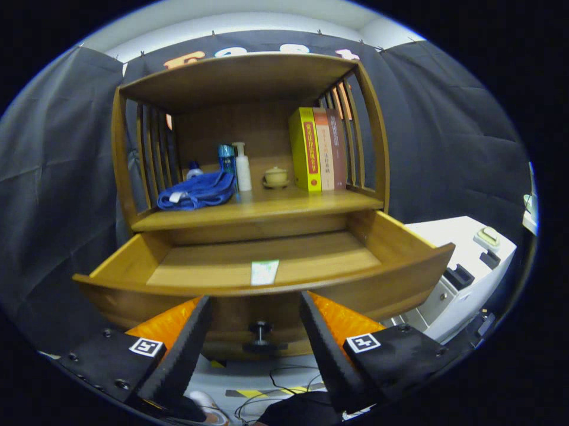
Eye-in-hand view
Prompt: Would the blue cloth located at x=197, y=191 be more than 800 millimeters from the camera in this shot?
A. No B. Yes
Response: A.

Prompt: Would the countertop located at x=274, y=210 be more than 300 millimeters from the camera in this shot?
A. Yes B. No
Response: A.

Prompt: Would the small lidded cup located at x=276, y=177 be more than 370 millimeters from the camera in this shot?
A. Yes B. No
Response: A.

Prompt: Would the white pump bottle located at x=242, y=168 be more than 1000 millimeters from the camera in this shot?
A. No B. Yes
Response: A.

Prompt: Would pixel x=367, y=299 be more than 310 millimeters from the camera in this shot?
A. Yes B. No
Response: B.

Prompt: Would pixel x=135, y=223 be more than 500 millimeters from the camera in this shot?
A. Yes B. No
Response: B.

